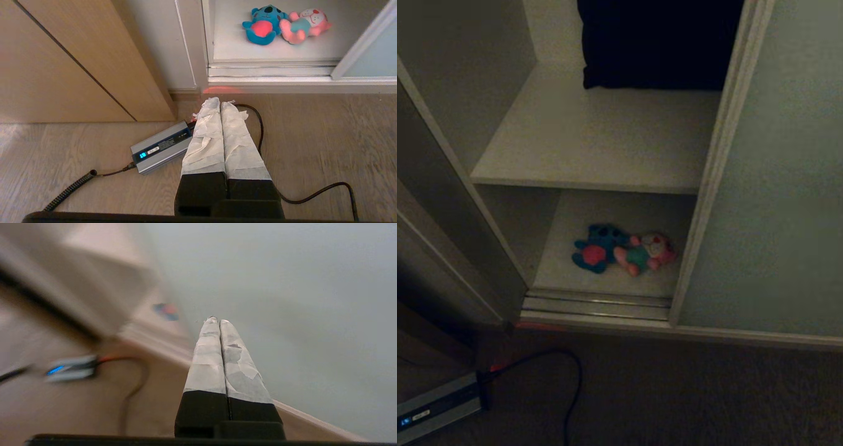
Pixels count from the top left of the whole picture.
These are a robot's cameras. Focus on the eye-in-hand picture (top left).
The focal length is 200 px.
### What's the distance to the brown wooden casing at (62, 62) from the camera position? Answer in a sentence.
The distance from the camera to the brown wooden casing at (62, 62) comes out to 47.6 centimeters.

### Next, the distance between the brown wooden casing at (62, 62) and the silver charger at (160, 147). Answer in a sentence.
The 3D distance between the brown wooden casing at (62, 62) and the silver charger at (160, 147) comes to 38.9 centimeters.

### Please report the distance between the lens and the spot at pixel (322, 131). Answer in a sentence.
The scene depth at the spot at pixel (322, 131) is 72.9 centimeters.

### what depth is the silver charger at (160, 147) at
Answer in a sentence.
The distance from the camera to the silver charger at (160, 147) is 71.3 centimeters.

